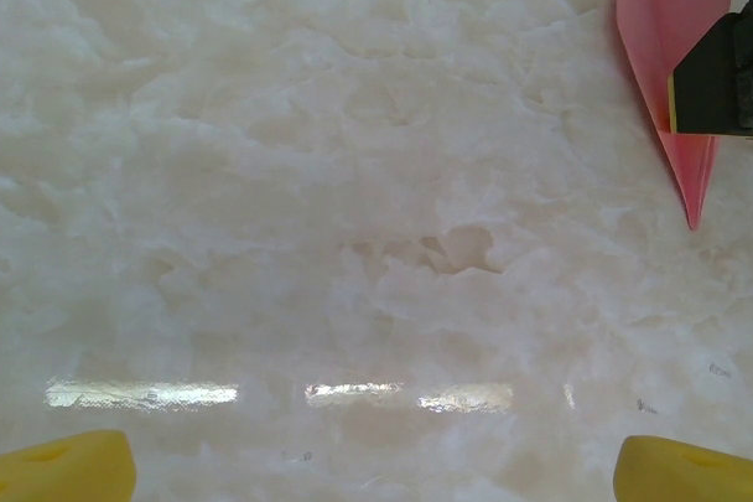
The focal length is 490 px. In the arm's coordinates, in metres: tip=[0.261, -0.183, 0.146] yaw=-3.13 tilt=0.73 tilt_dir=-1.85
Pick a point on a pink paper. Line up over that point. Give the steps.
Pink paper: at (664, 14)
Spot straight below the gripper: (299, 422)
Gap right in the image ~ 0.222 m
Gap up in the image ~ 0.252 m
Image right, in the arm's axes = (cos(yaw), sin(yaw)) = (cos(-3.13), sin(-3.13)) = (-1.000, -0.012)
Image up, in the arm's axes = (-sin(yaw), cos(yaw)) = (0.012, -1.000)
Move = gap right * image right + gap up * image up = 0.222 * (-1.000, -0.012) + 0.252 * (0.012, -1.000) = (-0.219, -0.255) m
Goal = tip + move = (0.261, -0.183) + (-0.219, -0.255) = (0.042, -0.438) m
Distance to move = sqrt((-0.219)**2 + (-0.255)**2) = 0.336 m
Lined up before the move (within 0.02 m)? 0.336 >= 0.02, so no
